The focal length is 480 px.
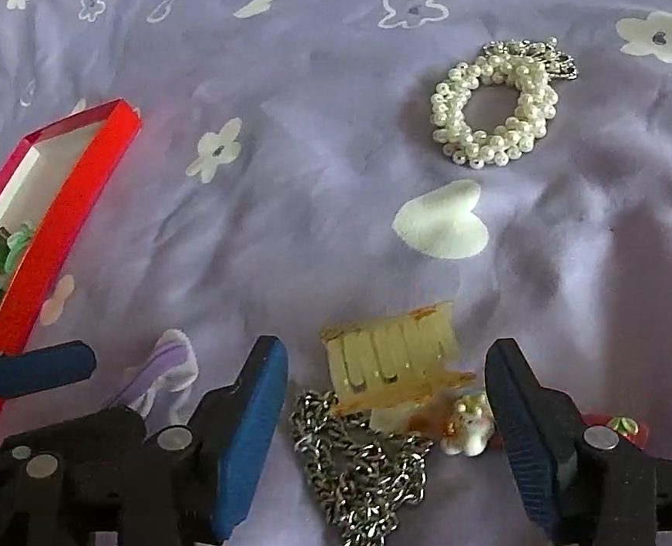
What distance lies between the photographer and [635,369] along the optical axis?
117 millimetres

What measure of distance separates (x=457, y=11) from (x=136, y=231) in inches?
9.00

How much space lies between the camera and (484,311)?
15.2 cm

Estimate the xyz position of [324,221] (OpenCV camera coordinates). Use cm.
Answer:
(-0.5, -2.2, 20.1)

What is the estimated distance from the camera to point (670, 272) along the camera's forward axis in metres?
0.124

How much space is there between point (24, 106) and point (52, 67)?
66 millimetres

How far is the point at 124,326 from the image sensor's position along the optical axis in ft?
0.739

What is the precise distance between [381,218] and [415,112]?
0.058 meters

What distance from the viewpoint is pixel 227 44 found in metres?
0.318

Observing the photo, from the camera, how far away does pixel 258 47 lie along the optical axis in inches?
11.68

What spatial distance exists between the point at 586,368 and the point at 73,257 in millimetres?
301

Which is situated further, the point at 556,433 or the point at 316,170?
the point at 316,170

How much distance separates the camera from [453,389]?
140 millimetres

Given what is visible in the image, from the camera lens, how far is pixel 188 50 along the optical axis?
0.344 meters

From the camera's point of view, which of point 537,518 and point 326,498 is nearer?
point 537,518

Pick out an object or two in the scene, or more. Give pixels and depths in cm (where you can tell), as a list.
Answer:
- pearl bracelet [494, 116]
- flowered lilac bedspread [294, 3]: 30.8 cm
- silver chain [363, 466]

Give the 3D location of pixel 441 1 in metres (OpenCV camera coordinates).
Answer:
(0.061, -0.161, 0.244)

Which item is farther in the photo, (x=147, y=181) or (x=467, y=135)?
(x=147, y=181)
